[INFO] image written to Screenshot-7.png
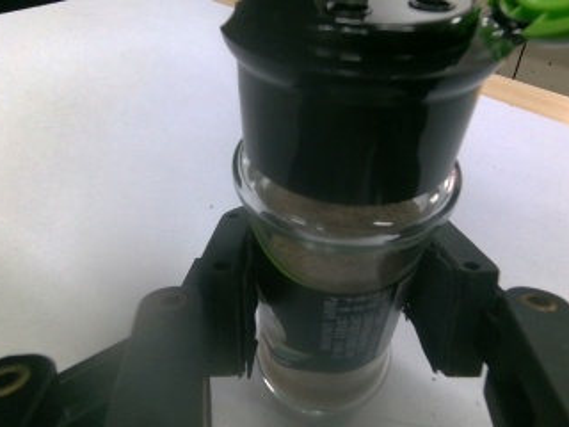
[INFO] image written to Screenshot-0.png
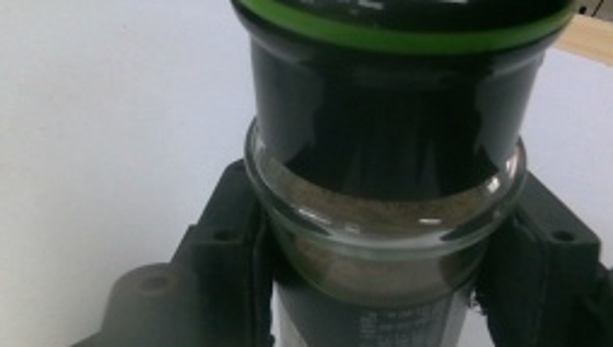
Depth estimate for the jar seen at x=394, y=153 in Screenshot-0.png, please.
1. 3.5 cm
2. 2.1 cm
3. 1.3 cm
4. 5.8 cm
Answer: 4
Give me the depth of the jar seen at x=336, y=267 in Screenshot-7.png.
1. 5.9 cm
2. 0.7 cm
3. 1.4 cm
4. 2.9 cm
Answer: 1
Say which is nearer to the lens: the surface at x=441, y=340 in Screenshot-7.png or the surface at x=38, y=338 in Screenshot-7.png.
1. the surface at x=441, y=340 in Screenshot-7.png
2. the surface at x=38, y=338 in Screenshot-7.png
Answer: 1
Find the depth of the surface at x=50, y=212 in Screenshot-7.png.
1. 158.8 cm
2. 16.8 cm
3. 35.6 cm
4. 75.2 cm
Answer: 2
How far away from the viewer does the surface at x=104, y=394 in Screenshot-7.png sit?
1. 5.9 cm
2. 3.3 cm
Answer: 1
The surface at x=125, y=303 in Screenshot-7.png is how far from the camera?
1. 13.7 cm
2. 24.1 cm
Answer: 1
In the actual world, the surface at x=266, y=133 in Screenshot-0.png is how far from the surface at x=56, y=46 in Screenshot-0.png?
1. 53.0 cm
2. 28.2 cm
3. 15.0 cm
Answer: 2
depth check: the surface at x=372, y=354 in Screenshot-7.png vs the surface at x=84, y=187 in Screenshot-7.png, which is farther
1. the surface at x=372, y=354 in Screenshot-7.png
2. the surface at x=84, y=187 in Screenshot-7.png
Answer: 2
